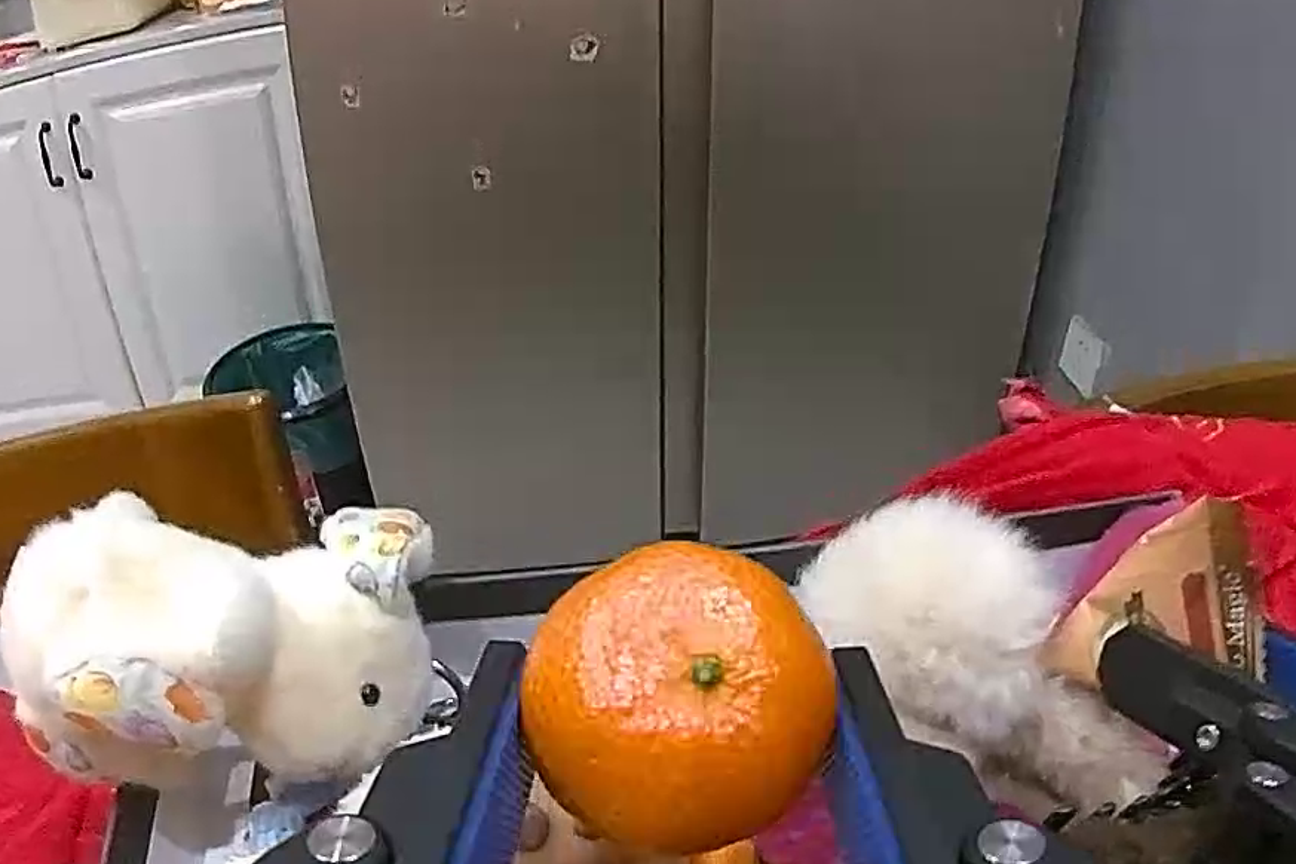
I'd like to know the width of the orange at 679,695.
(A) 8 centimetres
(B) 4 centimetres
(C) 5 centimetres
(B) 4 centimetres
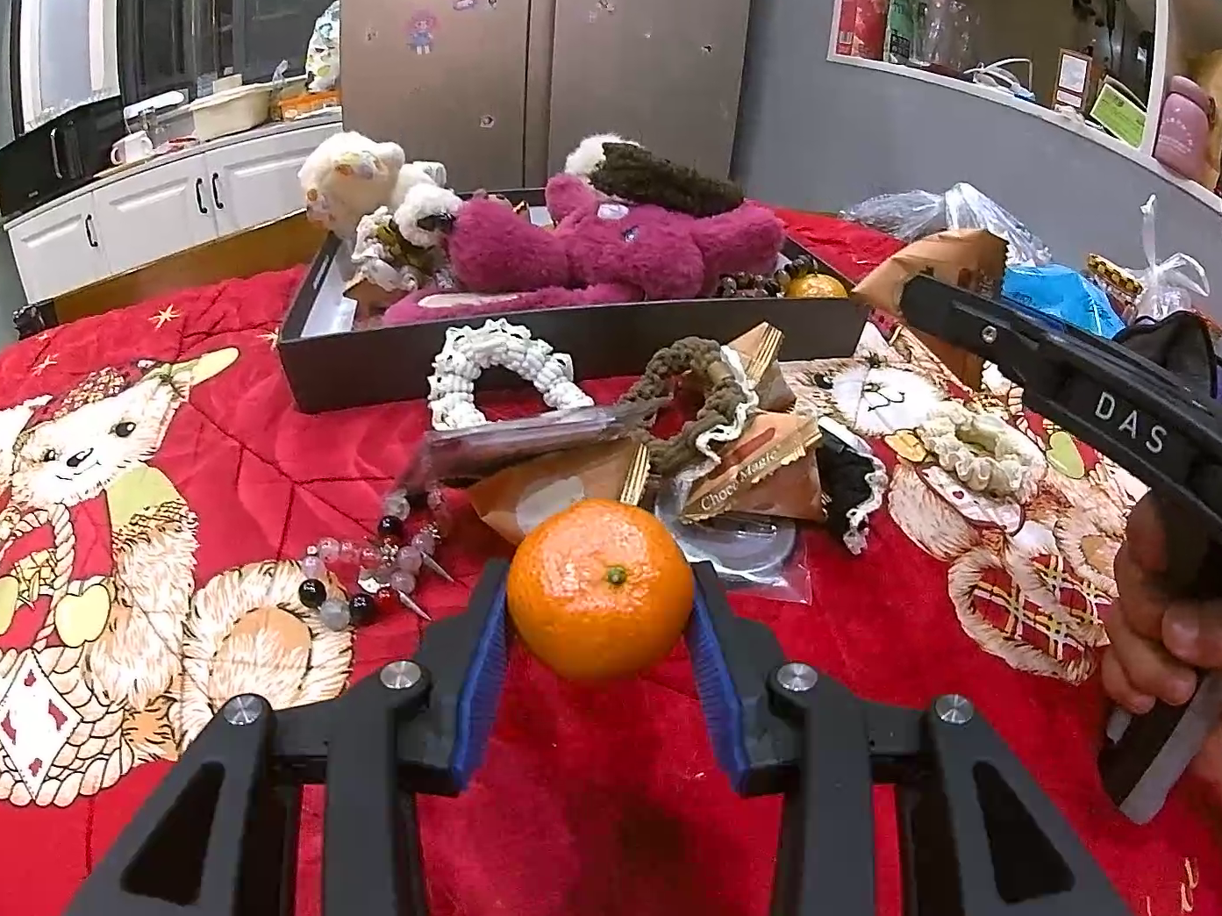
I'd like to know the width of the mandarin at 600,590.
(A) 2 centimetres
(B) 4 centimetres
(B) 4 centimetres
